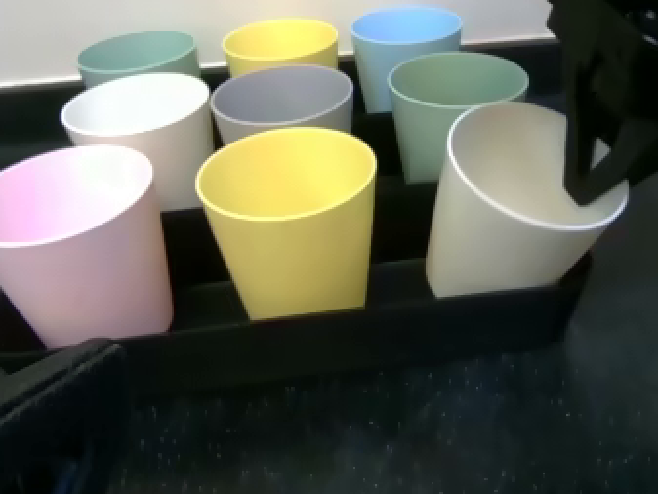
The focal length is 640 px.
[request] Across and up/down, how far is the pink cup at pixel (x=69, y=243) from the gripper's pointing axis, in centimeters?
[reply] 12.9 cm to the left, 4.4 cm down
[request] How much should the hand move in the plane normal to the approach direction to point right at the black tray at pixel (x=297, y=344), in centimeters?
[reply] 5.0 cm to the left, 9.9 cm down
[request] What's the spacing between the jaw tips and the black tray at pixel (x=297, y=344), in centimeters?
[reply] ~17.5 cm
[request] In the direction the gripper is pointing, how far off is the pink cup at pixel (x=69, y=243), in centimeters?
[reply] ~12.1 cm
